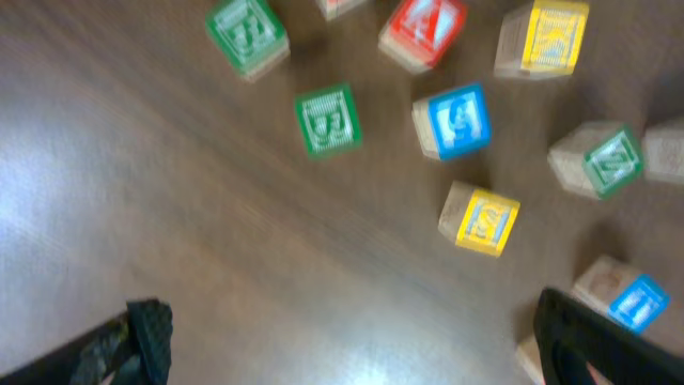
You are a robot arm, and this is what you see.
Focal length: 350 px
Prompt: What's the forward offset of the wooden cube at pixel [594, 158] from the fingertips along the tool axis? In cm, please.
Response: 11.4

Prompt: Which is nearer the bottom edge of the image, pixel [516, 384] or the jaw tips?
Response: pixel [516, 384]

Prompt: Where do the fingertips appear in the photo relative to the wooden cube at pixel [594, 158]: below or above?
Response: below

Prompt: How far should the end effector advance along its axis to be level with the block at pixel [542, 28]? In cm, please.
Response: 12.7

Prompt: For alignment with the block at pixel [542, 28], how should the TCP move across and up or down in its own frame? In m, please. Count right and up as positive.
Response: (0.104, 0.070)

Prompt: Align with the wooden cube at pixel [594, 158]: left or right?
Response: right

